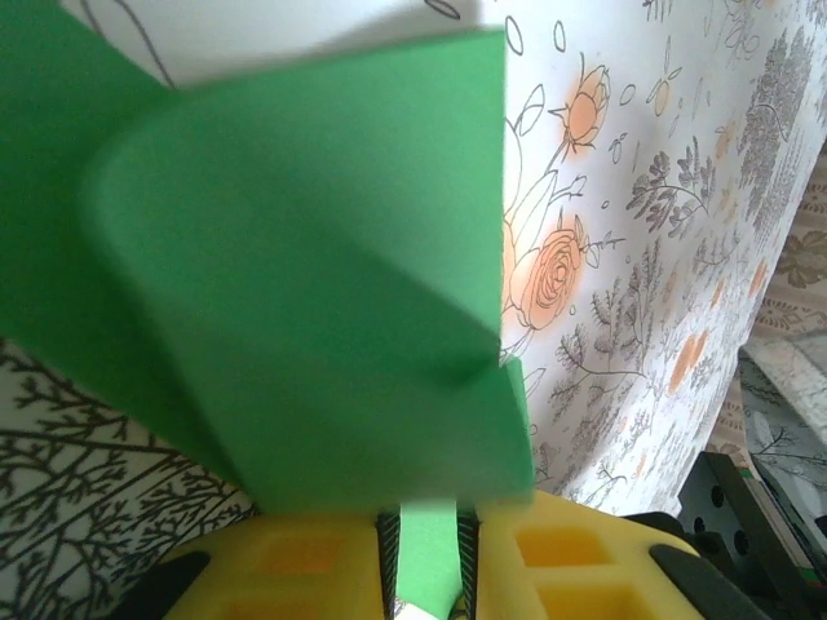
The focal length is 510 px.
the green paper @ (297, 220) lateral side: Left.
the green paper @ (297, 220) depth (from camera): 6 centimetres.
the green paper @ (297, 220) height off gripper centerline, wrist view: Up by 6 centimetres.
